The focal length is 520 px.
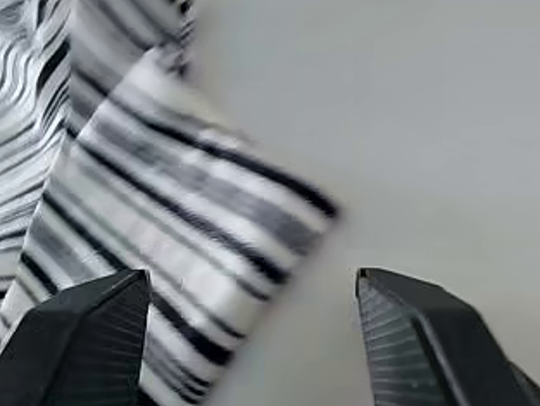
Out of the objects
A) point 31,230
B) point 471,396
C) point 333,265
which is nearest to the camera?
point 471,396

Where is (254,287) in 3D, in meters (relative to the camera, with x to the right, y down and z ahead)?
(-0.004, 0.020, 0.120)

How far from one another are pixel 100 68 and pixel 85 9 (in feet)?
0.086

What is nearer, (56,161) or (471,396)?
(471,396)

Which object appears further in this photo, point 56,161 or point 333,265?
point 56,161

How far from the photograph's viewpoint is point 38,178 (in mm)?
185

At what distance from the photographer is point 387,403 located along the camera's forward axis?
0.082m

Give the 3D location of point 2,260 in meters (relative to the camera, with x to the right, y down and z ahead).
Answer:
(-0.089, 0.019, 0.172)

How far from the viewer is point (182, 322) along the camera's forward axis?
124 millimetres

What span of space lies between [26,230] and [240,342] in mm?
96

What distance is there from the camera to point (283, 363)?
4.32 inches

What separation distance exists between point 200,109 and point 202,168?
2.2 cm

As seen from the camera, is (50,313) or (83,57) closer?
(50,313)

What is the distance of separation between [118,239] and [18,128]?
0.309 feet

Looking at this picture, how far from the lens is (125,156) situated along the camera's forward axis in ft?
0.524

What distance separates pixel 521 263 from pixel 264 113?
7.6 cm

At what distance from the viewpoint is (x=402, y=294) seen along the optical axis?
0.081m

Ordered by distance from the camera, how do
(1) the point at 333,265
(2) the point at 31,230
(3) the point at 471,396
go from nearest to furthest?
(3) the point at 471,396, (1) the point at 333,265, (2) the point at 31,230

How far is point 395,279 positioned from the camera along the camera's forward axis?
0.094m

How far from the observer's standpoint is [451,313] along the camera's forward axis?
0.235 ft

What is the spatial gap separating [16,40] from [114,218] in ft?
0.432

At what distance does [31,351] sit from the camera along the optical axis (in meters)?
0.064

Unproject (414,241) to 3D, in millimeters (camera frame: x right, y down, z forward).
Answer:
(30, 8, 108)
